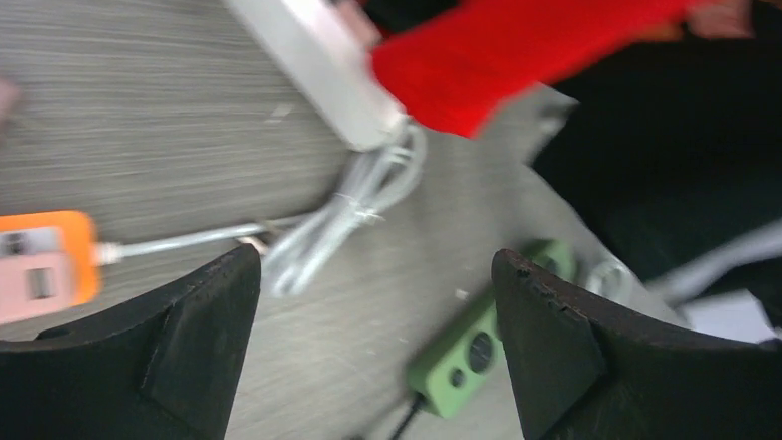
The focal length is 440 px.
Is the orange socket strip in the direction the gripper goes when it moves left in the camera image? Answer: yes
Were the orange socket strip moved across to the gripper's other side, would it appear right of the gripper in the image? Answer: yes
